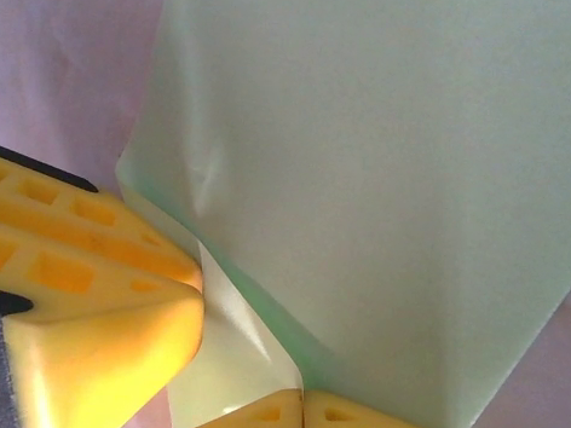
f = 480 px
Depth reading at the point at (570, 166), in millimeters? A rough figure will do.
62 mm.
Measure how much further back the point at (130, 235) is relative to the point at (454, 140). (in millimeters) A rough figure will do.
About 33 mm further away.
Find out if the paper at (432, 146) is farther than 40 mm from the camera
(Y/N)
Y
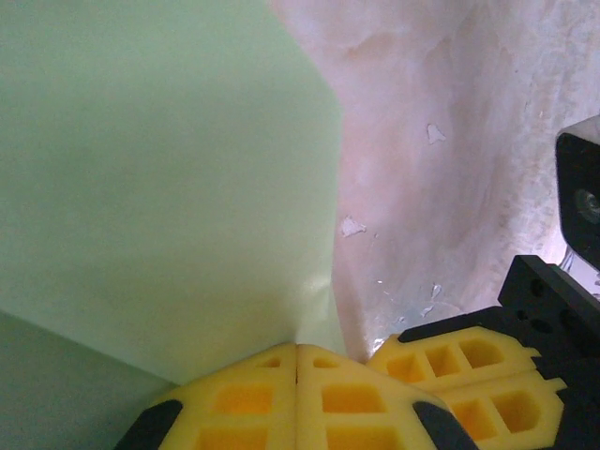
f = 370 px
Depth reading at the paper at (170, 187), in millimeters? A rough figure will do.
62 mm.
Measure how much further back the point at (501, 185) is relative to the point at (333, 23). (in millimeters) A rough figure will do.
About 122 mm further away.
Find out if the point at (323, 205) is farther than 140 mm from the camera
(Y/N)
N
